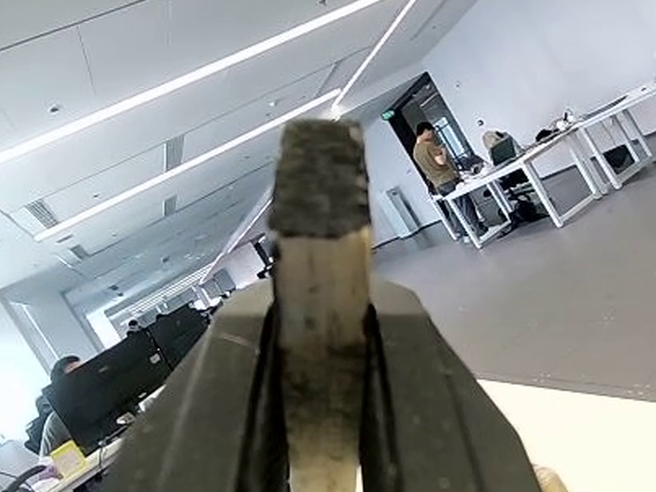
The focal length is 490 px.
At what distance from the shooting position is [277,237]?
65mm

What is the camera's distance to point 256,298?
8.0cm

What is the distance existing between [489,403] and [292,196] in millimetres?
38

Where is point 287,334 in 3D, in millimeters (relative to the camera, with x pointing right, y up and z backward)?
(-6, -13, -73)

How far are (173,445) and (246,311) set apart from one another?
2.3cm

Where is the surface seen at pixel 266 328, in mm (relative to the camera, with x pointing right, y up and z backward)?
(-10, -13, -75)

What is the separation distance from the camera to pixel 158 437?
0.198 feet

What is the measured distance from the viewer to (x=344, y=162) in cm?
7.5

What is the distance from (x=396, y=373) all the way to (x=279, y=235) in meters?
0.024

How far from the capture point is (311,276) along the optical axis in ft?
0.225

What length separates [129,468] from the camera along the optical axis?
2.28 inches

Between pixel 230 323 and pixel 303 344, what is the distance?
12mm

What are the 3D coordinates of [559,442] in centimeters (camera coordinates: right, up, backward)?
(28.0, -23.8, -59.6)

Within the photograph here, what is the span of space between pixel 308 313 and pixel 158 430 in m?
0.025

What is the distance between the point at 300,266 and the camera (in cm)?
6.8

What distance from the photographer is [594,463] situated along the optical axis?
0.531m

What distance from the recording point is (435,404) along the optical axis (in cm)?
6.3
